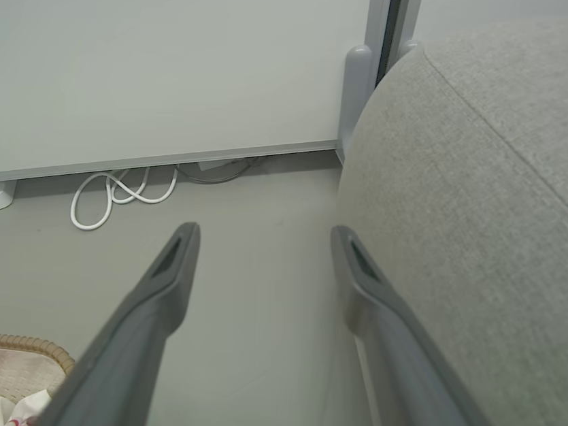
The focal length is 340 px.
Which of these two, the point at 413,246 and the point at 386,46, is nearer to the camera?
the point at 413,246

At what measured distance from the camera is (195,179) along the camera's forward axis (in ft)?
2.164

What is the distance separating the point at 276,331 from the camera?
1.446 feet

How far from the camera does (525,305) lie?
121 mm

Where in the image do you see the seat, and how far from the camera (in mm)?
[549, 214], 127 mm

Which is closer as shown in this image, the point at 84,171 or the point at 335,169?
the point at 84,171

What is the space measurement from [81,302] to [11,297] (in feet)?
0.382

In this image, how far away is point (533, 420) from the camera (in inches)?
4.26

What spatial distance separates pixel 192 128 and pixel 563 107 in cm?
50.2

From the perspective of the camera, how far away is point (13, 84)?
1.525 feet

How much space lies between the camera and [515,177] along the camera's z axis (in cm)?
14.4

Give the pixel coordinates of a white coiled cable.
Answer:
(120, 193)

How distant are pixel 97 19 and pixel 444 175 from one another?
47.7 centimetres

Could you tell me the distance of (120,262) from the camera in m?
0.521

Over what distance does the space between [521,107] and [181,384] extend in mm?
420

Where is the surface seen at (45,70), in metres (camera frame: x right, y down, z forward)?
(-0.344, -0.206, 0.458)

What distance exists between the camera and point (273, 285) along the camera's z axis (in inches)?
19.36

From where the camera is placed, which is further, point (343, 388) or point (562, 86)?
point (343, 388)

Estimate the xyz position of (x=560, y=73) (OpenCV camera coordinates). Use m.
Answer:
(0.140, -0.071, 0.169)
